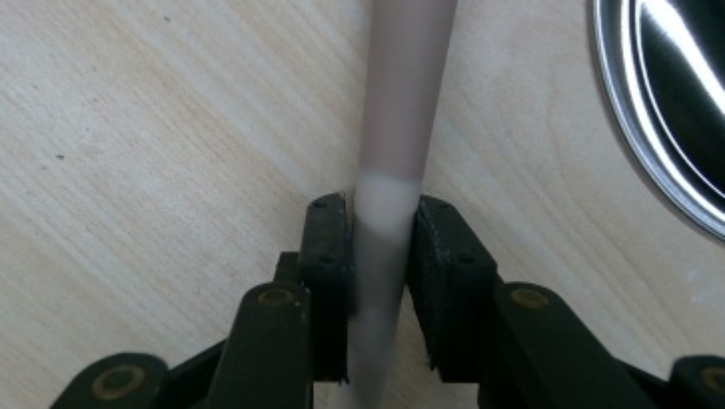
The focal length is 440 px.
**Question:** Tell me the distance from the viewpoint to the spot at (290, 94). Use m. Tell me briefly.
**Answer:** Maybe 0.105 m.

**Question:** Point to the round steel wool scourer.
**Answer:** This photo doesn't show any round steel wool scourer.

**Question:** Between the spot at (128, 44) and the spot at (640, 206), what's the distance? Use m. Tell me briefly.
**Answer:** Straight line: 0.136 m.

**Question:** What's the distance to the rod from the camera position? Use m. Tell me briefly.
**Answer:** 0.075 m, roughly.

